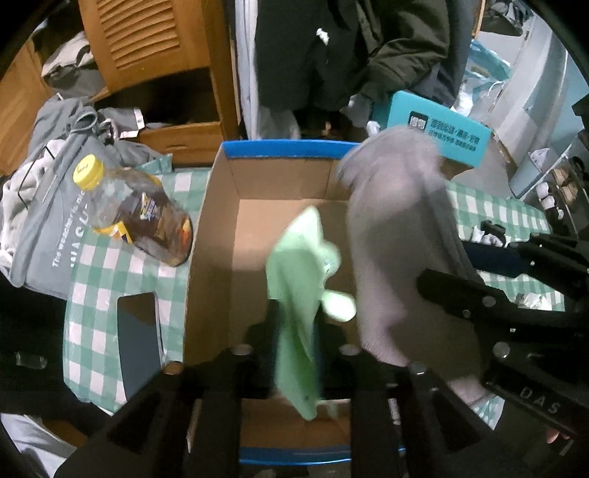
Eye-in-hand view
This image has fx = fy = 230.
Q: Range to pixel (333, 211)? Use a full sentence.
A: The depth at pixel (333, 211) is 317 mm.
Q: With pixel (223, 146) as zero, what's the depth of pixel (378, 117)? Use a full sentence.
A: Behind pixel (223, 146), at a greater camera distance, sits pixel (378, 117), by 227 mm.
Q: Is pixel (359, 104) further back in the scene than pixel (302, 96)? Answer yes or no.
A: yes
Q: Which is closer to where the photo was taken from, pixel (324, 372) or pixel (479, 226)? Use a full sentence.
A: Looking at pixel (324, 372) and pixel (479, 226), the camera sits closer to pixel (324, 372).
